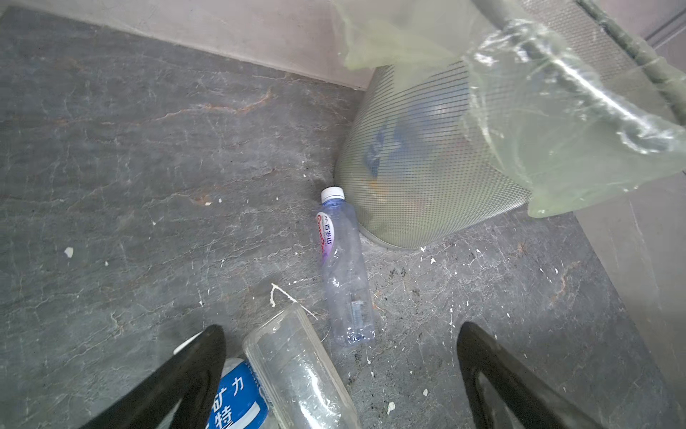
Work out how the tool tip must move in its own frame to touch the crinkled translucent green bag at (556,111). Give it in m. No need to be exact. Answer in JSON. Count right and down and forward as positive. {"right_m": 0.12, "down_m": -0.07, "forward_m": 0.08}
